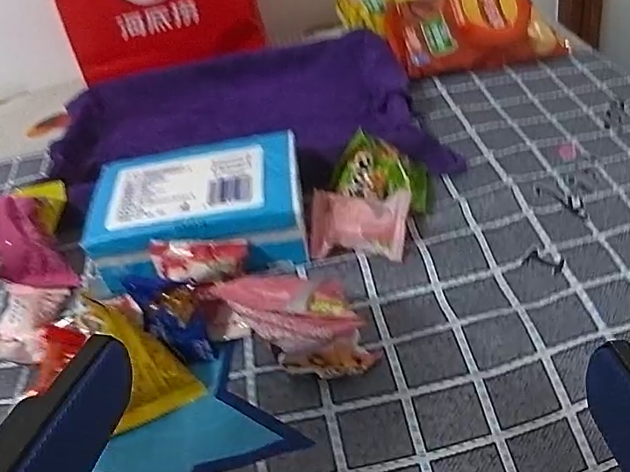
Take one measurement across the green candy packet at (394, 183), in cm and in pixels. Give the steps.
True span ≈ 7.4 cm
Opposite edges: (342, 157), (429, 200)
Apparent span = sqrt((429 - 342)^2 + (200 - 157)^2) = 97 px
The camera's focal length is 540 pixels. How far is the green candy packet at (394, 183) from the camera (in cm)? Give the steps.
Depth = focal length * true span / apparent span = 540 * 7.4 / 97 = 41.2 cm
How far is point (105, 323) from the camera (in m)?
0.273
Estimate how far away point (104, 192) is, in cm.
37.4
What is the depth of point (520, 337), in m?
0.309
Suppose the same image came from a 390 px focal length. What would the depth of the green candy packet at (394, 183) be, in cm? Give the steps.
Depth = focal length * true span / apparent span = 390 * 7.4 / 97 = 29.8 cm
